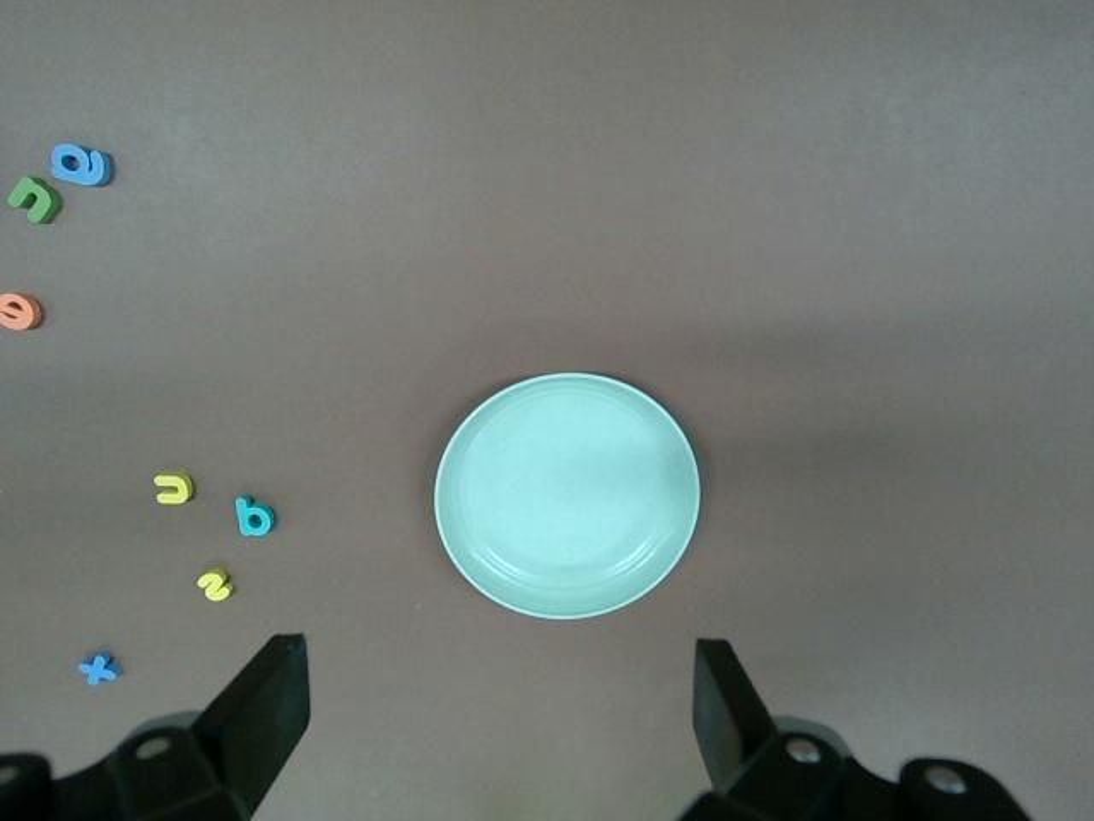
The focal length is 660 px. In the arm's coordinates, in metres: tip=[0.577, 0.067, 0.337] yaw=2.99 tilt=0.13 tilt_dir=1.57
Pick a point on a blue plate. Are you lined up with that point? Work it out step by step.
Blue plate: at (568, 496)
Spot straight below the gripper: (521, 386)
Offset right in the picture ≈ 0.033 m
Offset up in the picture ≈ -0.092 m
Picture right, in the arm's axes = (cos(yaw), sin(yaw)) = (cos(2.99), sin(2.99)) = (-0.989, 0.151)
Picture up, in the arm's axes = (-sin(yaw), cos(yaw)) = (-0.151, -0.989)
Move = offset right · picture right + offset up · picture up = 0.033 · (-0.989, 0.151) + (-0.092) · (-0.151, -0.989) = (-0.019, 0.096) m
New position = tip + move = (0.577, 0.067) + (-0.019, 0.096) = (0.558, 0.163) m
Length of the move = √((-0.019)² + 0.096²) = 0.098 m
Lined up (within 0.02 m)? 0.098 ≥ 0.02, so no
